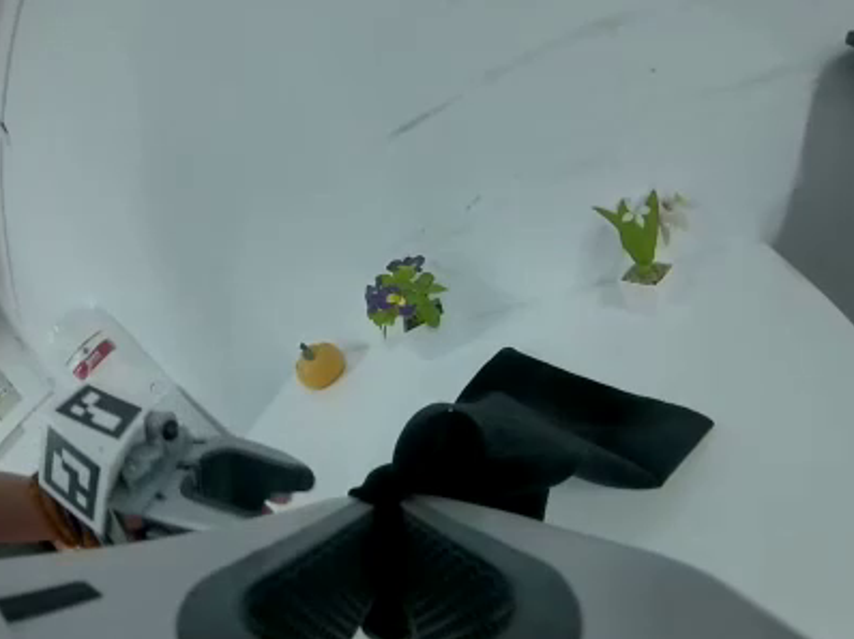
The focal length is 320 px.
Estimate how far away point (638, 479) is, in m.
0.203
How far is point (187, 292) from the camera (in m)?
0.781
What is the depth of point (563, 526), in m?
0.211
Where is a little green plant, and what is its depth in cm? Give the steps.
Pixel: (404, 292)
Opposite edges: (365, 301), (445, 288)
Apparent size = √((445 − 365)² + (301 − 288)²) = 81 px
Physical size ≈ 11.4 cm
Depth = focal length × physical size / apparent size = 320 × 11.4 / 81 = 45.0 cm
